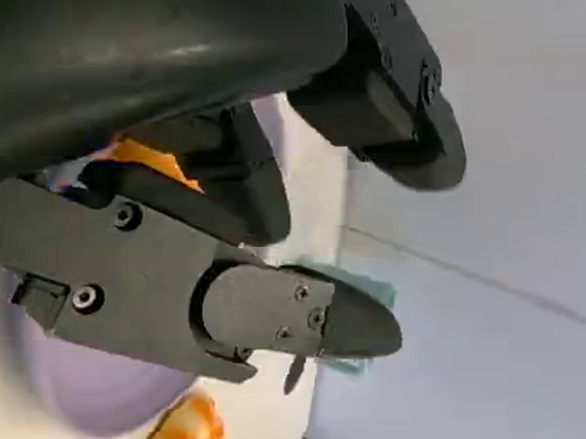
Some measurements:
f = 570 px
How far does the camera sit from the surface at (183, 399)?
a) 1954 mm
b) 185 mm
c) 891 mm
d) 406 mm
d
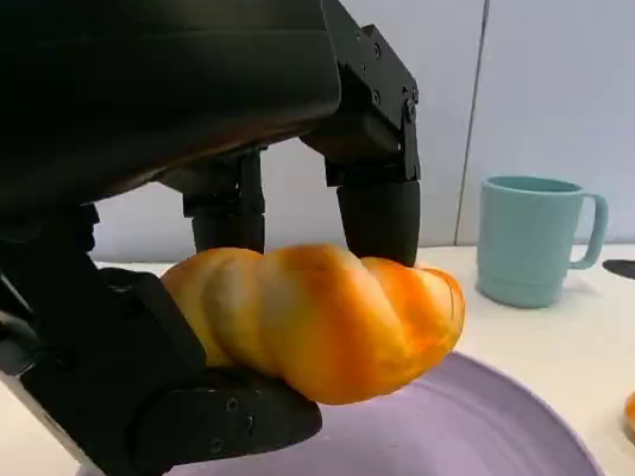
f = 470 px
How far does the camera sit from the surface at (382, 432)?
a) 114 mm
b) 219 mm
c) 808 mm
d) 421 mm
b
